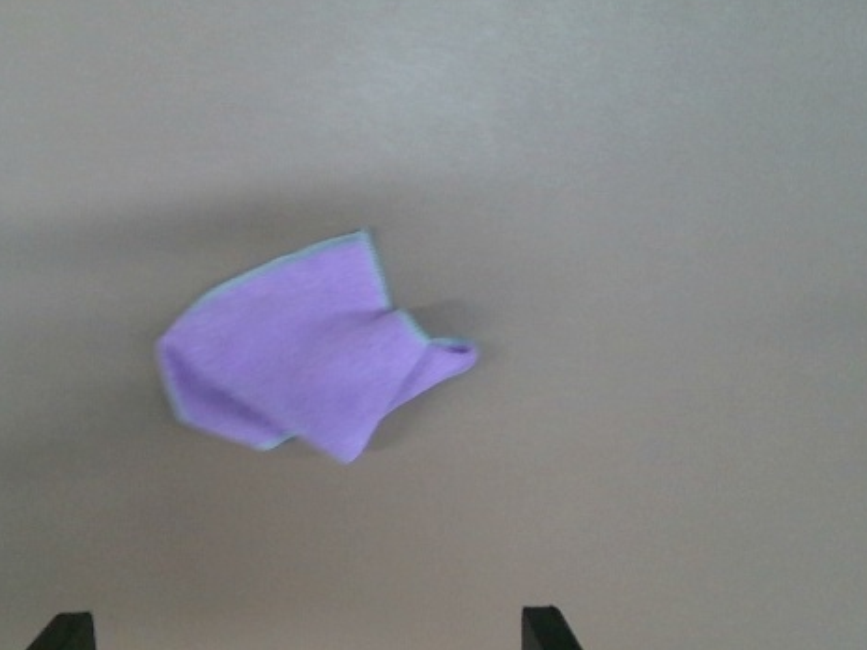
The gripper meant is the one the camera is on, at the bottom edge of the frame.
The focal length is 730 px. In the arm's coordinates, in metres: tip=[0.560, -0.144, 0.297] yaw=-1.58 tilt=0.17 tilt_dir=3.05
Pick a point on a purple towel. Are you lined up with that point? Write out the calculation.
Purple towel: pixel (299, 348)
Spot straight below the gripper: (343, 319)
Offset right in the picture ≈ -0.028 m
Offset up in the picture ≈ -0.017 m
Picture right, in the arm's axes = (cos(yaw), sin(yaw)) = (cos(-1.58), sin(-1.58)) = (-0.009, -1.000)
Picture up, in the arm's axes = (-sin(yaw), cos(yaw)) = (1.000, -0.009)
Move = offset right · picture right + offset up · picture up = -0.028 · (-0.009, -1.000) + (-0.017) · (1.000, -0.009) = (-0.017, 0.028) m
Goal = tip + move = (0.560, -0.144) + (-0.017, 0.028) = (0.543, -0.116) m
Length of the move = √((-0.017)² + 0.028²) = 0.033 m
Lined up (within 0.02 m)? 0.033 ≥ 0.02, so no
